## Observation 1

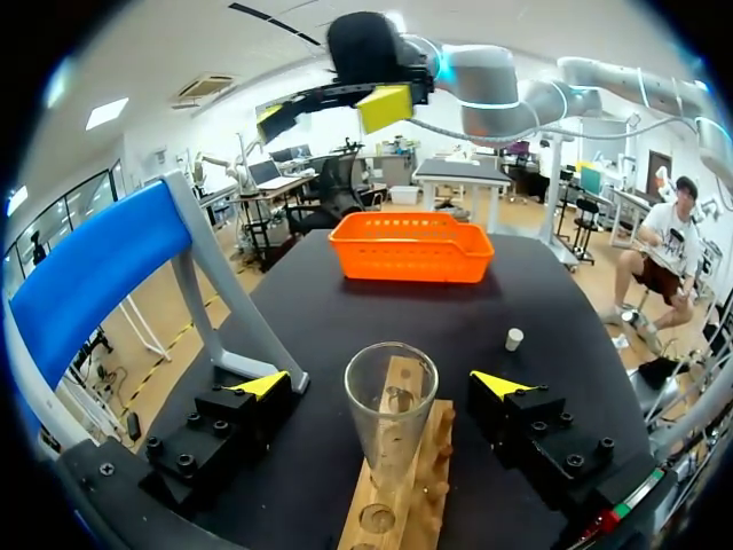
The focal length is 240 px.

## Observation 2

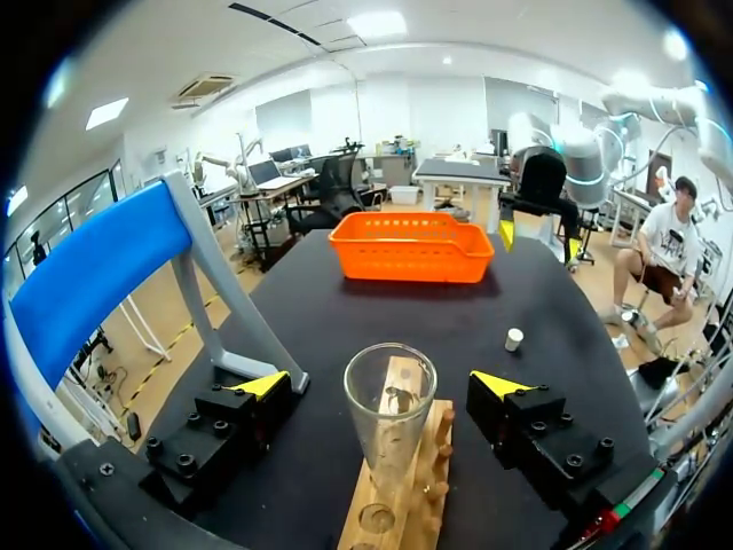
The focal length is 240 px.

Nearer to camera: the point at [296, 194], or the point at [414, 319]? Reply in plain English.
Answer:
The point at [414, 319], by the look of it.
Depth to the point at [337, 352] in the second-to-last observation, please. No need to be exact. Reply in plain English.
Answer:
32 cm, roughly.
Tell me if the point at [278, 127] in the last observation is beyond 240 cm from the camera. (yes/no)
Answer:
yes
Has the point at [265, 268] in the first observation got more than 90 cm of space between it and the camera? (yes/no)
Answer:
yes
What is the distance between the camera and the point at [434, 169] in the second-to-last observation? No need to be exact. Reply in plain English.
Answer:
Roughly 174 cm from the viewpoint.
